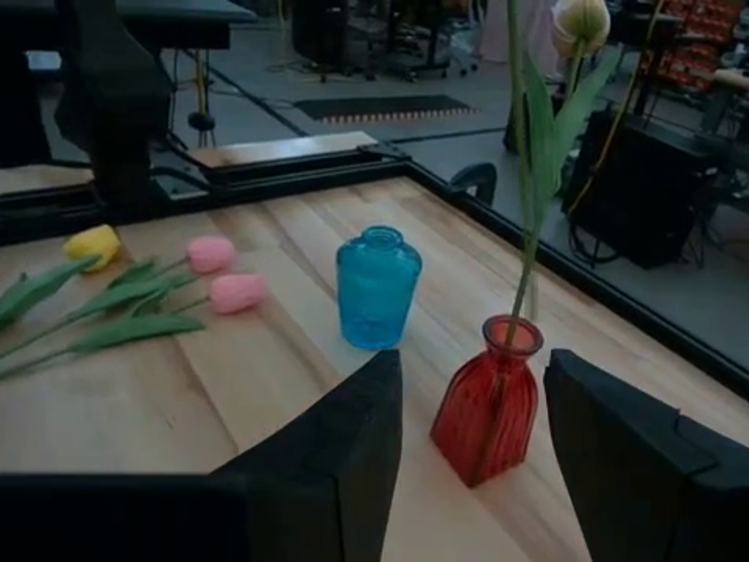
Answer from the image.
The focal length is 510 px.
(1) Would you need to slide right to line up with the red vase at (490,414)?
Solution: Yes.
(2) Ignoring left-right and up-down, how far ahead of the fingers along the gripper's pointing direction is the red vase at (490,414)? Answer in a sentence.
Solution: The remaining forward travel before the fingers are even with the red vase at (490,414) is 6.6 inches.
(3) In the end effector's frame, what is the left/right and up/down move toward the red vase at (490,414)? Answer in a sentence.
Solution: To line the gripper up with the red vase at (490,414) in its own frame, it should move 1.0 inches to the right and 5.1 inches down.
